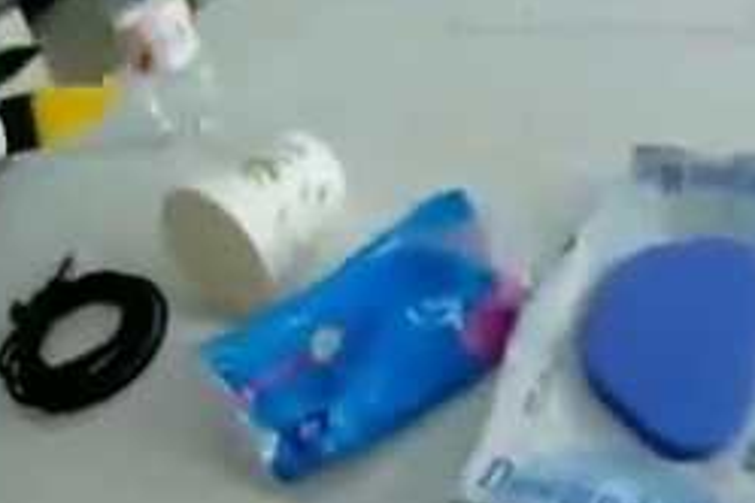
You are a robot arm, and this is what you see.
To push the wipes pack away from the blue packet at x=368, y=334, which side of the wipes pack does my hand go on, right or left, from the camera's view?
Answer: left
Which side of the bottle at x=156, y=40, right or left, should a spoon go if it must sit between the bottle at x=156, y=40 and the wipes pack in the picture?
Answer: right
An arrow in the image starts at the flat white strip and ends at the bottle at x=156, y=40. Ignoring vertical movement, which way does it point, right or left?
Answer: left
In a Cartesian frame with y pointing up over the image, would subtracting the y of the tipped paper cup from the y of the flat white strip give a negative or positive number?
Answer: positive
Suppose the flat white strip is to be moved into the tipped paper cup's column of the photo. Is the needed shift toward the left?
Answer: yes
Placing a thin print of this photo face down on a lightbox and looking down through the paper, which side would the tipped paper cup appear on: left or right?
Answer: right
